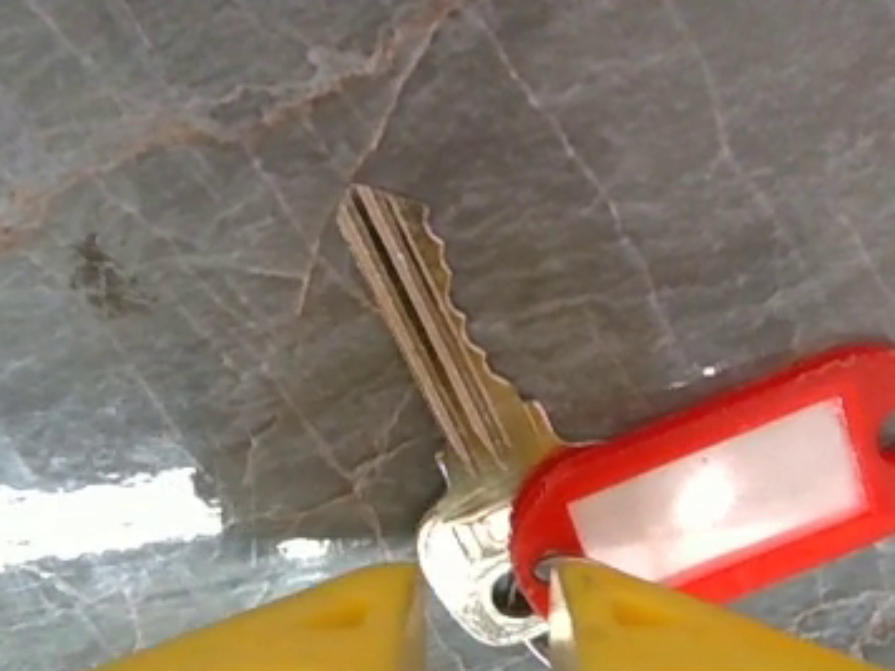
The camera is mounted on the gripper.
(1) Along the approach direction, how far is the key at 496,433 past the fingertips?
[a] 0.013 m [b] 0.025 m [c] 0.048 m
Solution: a
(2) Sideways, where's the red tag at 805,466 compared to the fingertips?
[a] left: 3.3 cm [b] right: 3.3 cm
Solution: b
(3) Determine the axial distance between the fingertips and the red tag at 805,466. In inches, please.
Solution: 0.5 in
